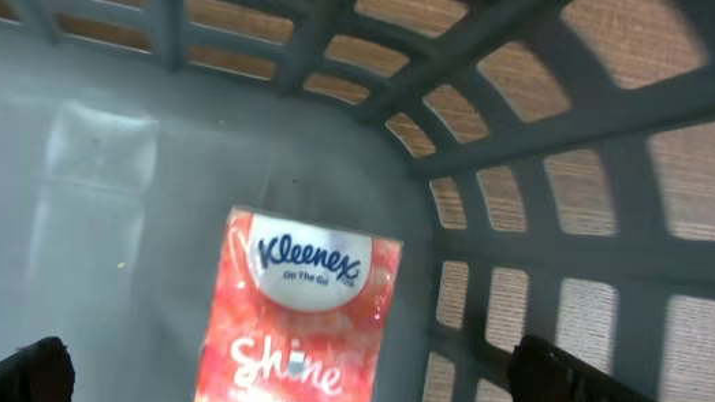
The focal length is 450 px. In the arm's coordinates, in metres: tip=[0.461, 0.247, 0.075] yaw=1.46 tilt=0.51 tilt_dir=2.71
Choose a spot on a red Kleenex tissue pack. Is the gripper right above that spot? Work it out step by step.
Red Kleenex tissue pack: pixel (300, 271)
Spot straight below the gripper: (274, 330)
Error right in the image: about 0.007 m
Error up in the image: about 0.016 m
Image right, in the arm's axes = (cos(yaw), sin(yaw)) = (cos(1.46), sin(1.46)) = (0.111, 0.994)
Image up, in the arm's axes = (-sin(yaw), cos(yaw)) = (-0.994, 0.111)
Move = error right * image right + error up * image up = 0.007 * (0.111, 0.994) + 0.016 * (-0.994, 0.111) = (-0.015, 0.009) m
Goal = tip + move = (0.461, 0.247) + (-0.015, 0.009) = (0.446, 0.256) m
Length of the move = sqrt((-0.015)^2 + 0.009^2) = 0.017 m
Lined up (within 0.02 m)? 0.017 < 0.02, so yes
